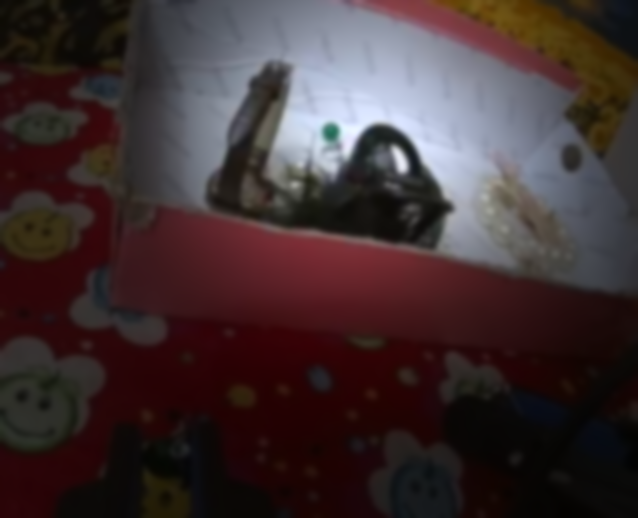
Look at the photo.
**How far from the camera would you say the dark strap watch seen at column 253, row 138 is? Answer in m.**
0.183

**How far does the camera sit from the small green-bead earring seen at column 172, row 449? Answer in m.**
0.143

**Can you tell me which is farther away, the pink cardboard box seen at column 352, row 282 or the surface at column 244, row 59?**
surface at column 244, row 59

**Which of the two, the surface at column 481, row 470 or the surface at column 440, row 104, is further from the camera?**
surface at column 440, row 104

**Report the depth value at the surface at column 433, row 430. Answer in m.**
0.187

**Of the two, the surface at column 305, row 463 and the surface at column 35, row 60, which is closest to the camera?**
surface at column 305, row 463

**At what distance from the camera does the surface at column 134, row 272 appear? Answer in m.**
0.158

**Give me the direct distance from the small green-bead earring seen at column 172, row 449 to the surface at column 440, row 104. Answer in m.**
0.267

